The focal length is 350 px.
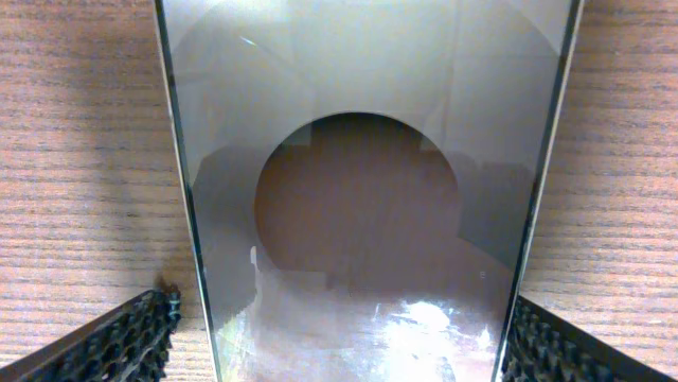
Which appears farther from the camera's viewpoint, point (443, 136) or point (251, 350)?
point (251, 350)

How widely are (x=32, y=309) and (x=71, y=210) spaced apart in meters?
0.037

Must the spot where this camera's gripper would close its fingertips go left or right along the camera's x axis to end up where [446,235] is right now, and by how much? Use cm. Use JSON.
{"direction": "right", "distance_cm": 2.6}

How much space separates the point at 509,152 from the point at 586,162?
0.022 meters

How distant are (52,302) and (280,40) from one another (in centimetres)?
9.8

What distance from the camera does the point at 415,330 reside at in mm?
89

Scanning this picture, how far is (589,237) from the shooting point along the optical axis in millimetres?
87

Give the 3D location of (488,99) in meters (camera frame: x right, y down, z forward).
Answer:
(0.030, -0.019, 0.070)

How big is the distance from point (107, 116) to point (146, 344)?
0.055m

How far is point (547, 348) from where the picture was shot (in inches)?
2.86

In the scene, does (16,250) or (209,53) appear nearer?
(209,53)

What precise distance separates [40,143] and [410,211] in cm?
8.9

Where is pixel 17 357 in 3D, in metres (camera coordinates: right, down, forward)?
(-0.099, 0.051, 0.104)

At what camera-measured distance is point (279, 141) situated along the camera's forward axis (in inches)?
2.90

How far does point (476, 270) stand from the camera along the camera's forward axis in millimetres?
84

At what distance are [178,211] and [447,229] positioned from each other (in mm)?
66

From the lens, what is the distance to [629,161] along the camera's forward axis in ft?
0.263

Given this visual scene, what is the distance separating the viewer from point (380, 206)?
79 mm

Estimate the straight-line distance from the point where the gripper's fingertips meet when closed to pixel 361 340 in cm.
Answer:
0.9

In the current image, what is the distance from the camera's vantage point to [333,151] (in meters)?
0.074

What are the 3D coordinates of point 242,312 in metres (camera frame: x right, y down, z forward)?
(-0.026, 0.032, 0.090)

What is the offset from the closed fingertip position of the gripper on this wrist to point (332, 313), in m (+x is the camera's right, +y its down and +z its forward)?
(-0.002, -0.002, -0.007)

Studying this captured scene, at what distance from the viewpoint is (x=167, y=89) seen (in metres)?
0.075
